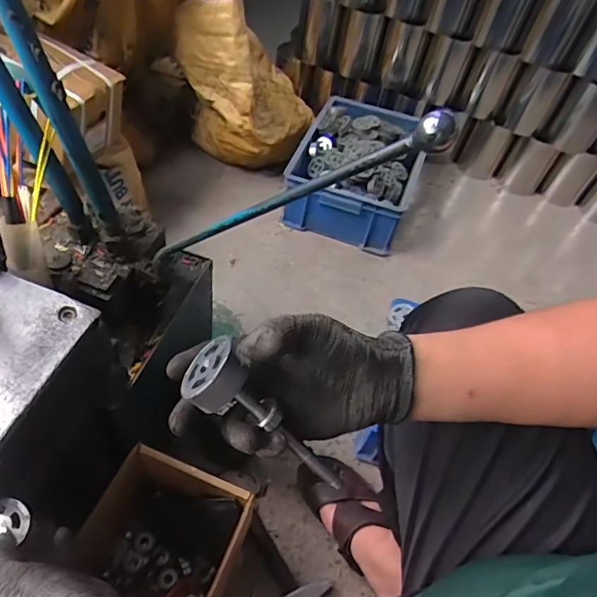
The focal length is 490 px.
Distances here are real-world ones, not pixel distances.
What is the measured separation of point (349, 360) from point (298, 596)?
1.875 ft

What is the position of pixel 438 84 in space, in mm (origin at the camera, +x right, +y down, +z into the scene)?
(398, -611, 1594)

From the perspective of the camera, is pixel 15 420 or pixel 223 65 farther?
pixel 223 65

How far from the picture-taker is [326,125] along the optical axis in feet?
4.617

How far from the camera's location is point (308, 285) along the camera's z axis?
125.6cm

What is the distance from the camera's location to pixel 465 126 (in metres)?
1.558

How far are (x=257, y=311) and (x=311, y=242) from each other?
0.303 metres

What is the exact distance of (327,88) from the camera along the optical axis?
5.362ft

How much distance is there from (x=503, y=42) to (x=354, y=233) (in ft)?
2.024

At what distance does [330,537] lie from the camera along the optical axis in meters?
0.816

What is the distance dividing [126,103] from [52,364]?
100.5 cm

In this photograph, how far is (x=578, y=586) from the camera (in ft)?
0.878

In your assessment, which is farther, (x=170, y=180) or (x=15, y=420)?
(x=170, y=180)

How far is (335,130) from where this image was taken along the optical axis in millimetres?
1411

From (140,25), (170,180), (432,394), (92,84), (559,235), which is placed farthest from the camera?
(559,235)

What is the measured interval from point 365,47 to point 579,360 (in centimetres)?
148.3

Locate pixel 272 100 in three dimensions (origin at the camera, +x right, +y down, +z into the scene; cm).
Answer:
(-8.0, -52.2, 142.4)

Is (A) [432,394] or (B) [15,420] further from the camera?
(B) [15,420]

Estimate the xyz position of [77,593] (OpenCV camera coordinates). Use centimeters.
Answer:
(-15.8, 21.1, 31.3)

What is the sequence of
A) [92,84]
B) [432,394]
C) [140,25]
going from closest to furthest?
1. [432,394]
2. [92,84]
3. [140,25]

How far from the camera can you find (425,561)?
464mm

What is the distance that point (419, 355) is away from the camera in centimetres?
37.8

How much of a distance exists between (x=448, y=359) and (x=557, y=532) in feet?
0.647
